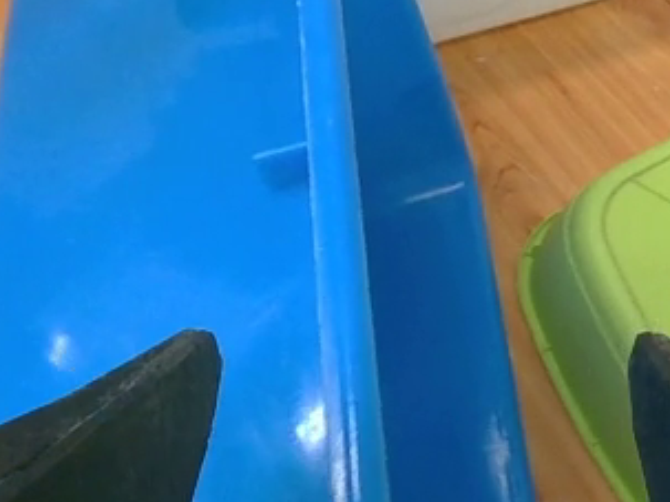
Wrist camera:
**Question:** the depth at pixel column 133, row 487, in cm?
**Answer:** 11.7 centimeters

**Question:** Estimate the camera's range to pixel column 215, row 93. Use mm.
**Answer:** 235 millimeters

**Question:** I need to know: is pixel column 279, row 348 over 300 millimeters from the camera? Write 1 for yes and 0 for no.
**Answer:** 0

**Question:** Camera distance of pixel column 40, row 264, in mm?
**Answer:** 236 millimeters

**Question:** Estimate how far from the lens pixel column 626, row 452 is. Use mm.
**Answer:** 430 millimeters

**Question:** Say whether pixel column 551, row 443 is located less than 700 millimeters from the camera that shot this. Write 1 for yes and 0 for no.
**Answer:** 1

